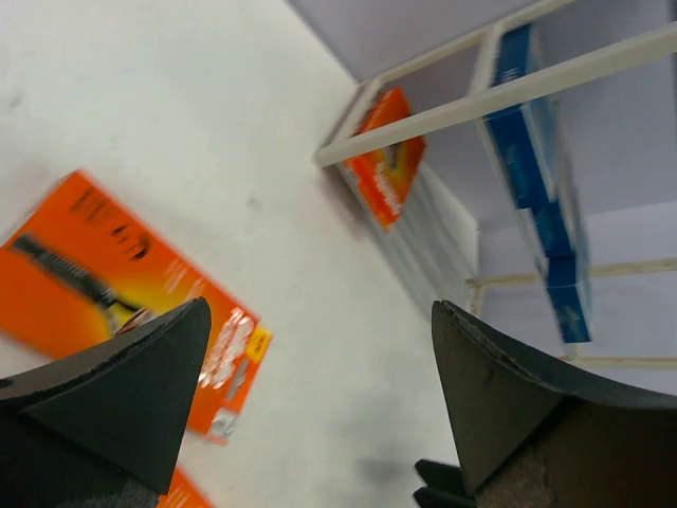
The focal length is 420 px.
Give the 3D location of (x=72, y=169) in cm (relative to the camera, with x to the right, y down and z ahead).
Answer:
(-17.3, -5.8, 27.0)

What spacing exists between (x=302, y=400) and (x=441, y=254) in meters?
0.412

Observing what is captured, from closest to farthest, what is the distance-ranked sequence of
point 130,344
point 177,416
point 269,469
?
point 130,344
point 177,416
point 269,469

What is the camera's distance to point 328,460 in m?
0.432

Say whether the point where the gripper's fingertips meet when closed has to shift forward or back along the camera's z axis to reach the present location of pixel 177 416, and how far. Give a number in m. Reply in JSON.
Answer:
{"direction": "back", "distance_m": 0.031}

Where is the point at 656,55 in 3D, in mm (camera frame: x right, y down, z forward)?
(232, -147, 299)

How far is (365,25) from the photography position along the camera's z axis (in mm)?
509

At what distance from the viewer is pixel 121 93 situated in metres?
0.303

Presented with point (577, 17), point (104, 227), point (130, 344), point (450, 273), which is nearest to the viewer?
point (130, 344)

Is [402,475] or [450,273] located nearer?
[402,475]

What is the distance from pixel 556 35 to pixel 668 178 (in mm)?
386

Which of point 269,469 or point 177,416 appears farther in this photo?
point 269,469

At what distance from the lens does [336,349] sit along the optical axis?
0.468 meters

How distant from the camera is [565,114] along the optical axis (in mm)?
610

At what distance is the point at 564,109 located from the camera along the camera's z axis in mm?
602

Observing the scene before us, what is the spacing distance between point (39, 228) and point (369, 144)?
308 mm

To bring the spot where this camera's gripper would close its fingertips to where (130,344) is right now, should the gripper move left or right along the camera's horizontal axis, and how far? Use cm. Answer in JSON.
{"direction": "left", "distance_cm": 4.4}

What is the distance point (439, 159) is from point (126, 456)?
73.1 cm

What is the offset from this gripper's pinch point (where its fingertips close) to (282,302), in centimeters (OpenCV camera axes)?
(-4.7, 2.5, 26.0)

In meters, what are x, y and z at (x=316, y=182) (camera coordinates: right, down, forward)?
(-0.022, -0.087, 0.478)

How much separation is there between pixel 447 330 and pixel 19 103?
0.284 m

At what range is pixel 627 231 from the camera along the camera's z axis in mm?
798

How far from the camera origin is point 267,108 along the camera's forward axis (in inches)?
16.80

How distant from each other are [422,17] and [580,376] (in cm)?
51.9

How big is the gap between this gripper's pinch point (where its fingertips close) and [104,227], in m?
0.180

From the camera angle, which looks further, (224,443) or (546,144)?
(546,144)

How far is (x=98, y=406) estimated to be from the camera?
0.262 ft
